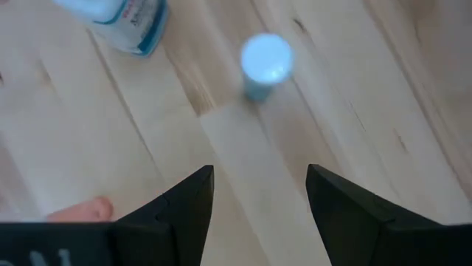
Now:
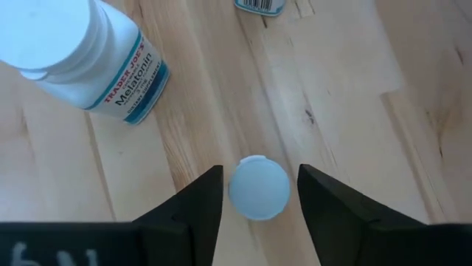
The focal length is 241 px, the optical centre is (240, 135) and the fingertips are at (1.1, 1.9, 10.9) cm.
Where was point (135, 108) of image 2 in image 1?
[146, 35]
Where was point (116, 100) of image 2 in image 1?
[131, 18]
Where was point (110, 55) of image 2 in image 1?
out of view
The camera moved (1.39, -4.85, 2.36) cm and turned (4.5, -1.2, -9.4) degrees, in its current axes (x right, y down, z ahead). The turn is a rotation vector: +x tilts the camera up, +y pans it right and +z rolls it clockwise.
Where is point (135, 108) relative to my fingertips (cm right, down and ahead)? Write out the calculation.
Match in image 1: (146, 35)
Lens distortion: small
Corrected for the turn = (146, 35) rotated by (-4.5, 1.2, 9.4) degrees = (170, 44)
Disparity in y = 44 - 108 = -64 px
Pixels from centre = 44 - 135 = -91 px
Depth = (focal length * move down - pixels from centre * move ahead) / disparity = (241 * (-4.85) - (-91) * 2.36) / (-64) = (-1168.85 - (-214.76)) / (-64) = -954.09 / (-64) = 14.9 cm
Right of the camera = (x - centre x) * depth / focal length = (135 - 240) * 14.9 / 241 = -6.5 cm
Down from the camera = (y - centre y) * depth / focal length = (108 - 135) * 14.9 / 241 = -1.7 cm
Offset = (right, down, depth) - fingertips = (-6.5, -1.7, 14.9) - (1.1, 1.9, 10.9) = (-7.6, -3.6, 4.0) cm
Would closing now pinch that exact spot? no
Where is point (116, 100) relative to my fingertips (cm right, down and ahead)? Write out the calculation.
Match in image 1: (131, 18)
Lens distortion: small
Corrected for the turn = (131, 18) rotated by (-4.5, 1.2, 9.4) degrees = (159, 26)
Disparity in y = 26 - 100 = -74 px
Pixels from centre = 26 - 135 = -109 px
Depth = (focal length * move down - pixels from centre * move ahead) / disparity = (241 * (-4.85) - (-109) * 2.36) / (-74) = (-1168.85 - (-257.24)) / (-74) = -911.61 / (-74) = 12.3 cm
Right of the camera = (x - centre x) * depth / focal length = (116 - 240) * 12.3 / 241 = -6.3 cm
Down from the camera = (y - centre y) * depth / focal length = (100 - 135) * 12.3 / 241 = -1.8 cm
Offset = (right, down, depth) - fingertips = (-6.3, -1.8, 12.3) - (1.1, 1.9, 10.9) = (-7.4, -3.7, 1.4) cm
Would closing now pinch that exact spot? no
